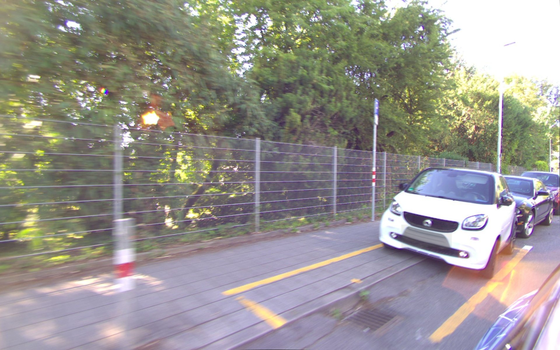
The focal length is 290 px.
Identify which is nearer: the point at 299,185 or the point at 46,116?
the point at 46,116

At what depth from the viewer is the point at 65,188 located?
406 cm

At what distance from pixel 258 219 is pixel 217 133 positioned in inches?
350

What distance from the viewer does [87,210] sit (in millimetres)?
4177

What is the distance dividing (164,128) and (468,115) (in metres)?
22.2

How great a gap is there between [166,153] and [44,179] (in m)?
1.77

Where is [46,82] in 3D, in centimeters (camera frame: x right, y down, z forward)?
(-333, -125, 420)

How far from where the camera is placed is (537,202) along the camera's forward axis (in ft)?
22.8

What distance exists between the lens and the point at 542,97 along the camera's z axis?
45800 millimetres

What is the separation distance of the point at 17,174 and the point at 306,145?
5.68 meters

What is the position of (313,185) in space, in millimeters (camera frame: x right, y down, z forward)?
(966, 351, 7423)

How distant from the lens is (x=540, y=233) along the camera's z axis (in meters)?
7.07

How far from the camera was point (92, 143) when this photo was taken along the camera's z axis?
4244mm

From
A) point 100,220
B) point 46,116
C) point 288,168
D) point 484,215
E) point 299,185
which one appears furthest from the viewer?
point 299,185

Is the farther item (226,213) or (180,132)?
(226,213)

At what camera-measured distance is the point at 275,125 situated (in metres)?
6.66

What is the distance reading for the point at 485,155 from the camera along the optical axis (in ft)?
59.0

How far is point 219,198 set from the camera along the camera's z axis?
11595 mm

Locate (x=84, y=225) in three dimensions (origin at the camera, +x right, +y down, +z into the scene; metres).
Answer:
(-3.19, 0.86, 4.81)

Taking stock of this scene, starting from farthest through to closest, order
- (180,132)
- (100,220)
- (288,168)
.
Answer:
(288,168), (180,132), (100,220)

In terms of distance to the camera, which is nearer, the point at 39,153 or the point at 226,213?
the point at 39,153

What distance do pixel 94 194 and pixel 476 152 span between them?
64.7ft

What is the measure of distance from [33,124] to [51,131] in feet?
1.26
